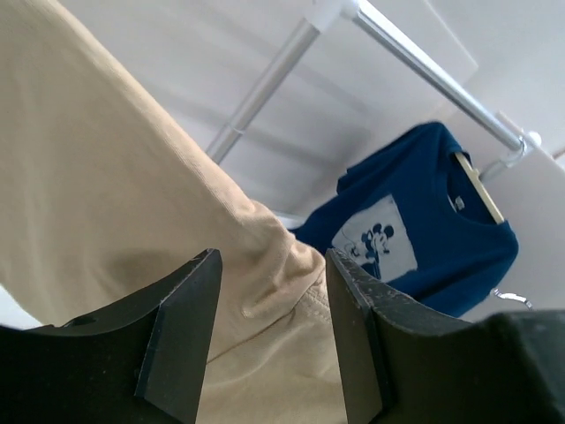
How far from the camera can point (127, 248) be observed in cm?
18.6

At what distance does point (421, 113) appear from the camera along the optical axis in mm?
847

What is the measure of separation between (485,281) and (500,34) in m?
0.564

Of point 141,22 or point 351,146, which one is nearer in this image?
point 141,22

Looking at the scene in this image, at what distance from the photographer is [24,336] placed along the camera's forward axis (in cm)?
4.2

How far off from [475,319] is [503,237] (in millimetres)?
293

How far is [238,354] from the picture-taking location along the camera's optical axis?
0.170 metres

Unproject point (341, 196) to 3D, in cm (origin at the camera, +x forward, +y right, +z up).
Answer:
(83.0, 13.5, 4.9)

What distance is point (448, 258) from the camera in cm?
60.4

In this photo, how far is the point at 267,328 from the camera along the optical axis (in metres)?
0.167

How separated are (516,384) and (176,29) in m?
0.597

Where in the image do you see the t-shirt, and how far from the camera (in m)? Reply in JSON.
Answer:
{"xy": [107, 177], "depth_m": 0.177}

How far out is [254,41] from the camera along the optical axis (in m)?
0.569

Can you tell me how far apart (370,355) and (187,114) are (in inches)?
24.87

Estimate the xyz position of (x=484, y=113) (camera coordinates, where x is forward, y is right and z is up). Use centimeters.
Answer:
(48.2, 28.0, 14.6)

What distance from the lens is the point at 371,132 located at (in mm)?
840

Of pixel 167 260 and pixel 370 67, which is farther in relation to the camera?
pixel 370 67

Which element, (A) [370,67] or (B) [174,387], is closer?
(B) [174,387]
